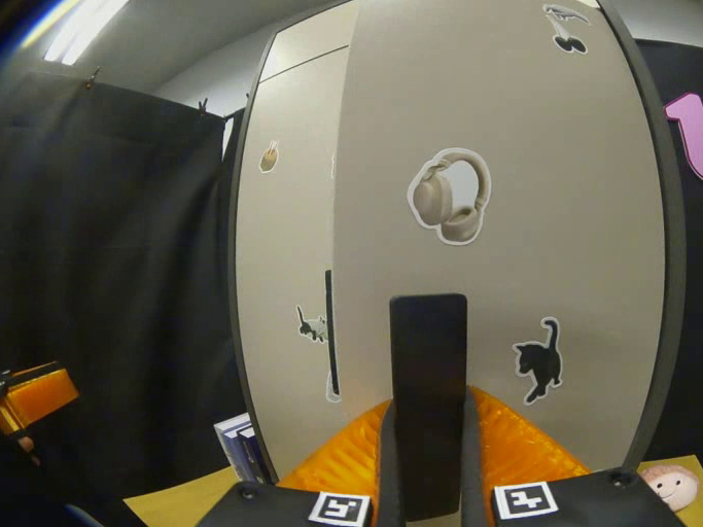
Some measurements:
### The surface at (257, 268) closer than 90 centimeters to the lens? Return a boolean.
true

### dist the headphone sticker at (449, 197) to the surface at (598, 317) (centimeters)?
They're about 14.3 centimeters apart.

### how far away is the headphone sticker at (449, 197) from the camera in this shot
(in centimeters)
Around 18.1 centimeters.

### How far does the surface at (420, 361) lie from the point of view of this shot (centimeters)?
About 13.1 centimeters.

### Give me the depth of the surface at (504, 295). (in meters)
Depth: 0.179 meters.

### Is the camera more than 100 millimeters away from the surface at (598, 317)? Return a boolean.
true

